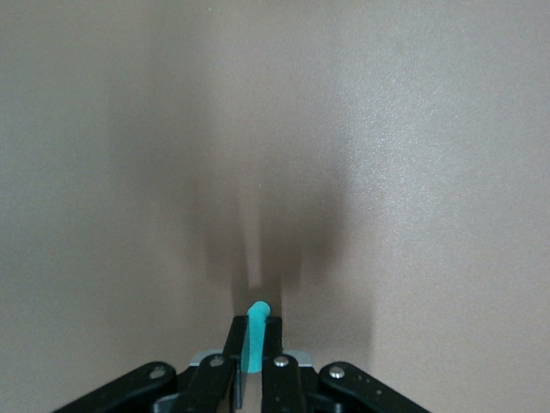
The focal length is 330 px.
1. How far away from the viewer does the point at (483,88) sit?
14.1 centimeters
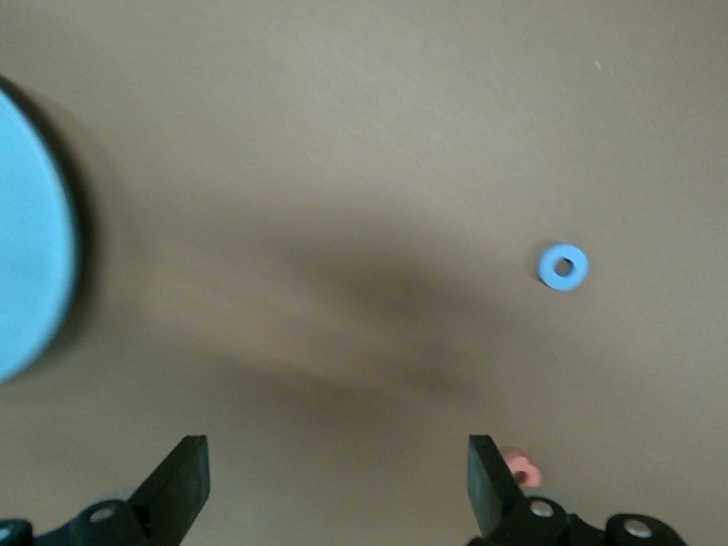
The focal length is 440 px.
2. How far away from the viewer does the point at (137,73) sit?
23.3 centimeters
